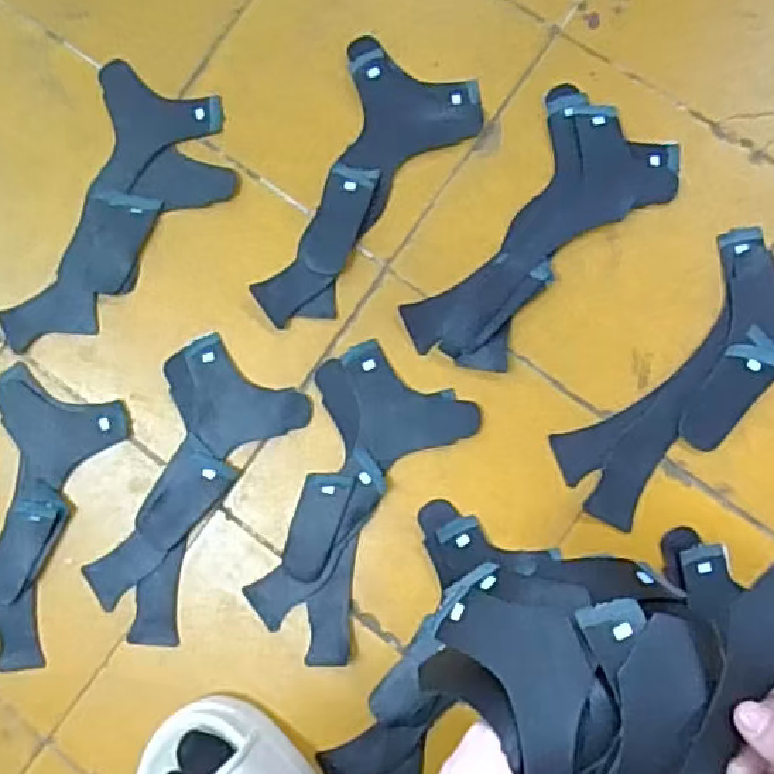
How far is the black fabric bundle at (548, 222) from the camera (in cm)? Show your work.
Endpoints: (617, 112), (447, 356)
Physical size ≈ 19.8 cm
Size in the image = sqrt((617 - 447)^2 + (356 - 112)^2) = 297 px
Focal length ≈ 810 px
Depth = focal length * physical size / size in the image = 810 * 19.8 / 297 = 54.0 cm
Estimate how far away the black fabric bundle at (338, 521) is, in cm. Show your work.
Endpoints: (455, 394), (307, 660)
Physical size ≈ 20.6 cm
Size in the image = sqrt((455 - 307)^2 + (660 - 394)^2) = 304 px
Depth = focal length * physical size / size in the image = 810 * 20.6 / 304 = 54.9 cm
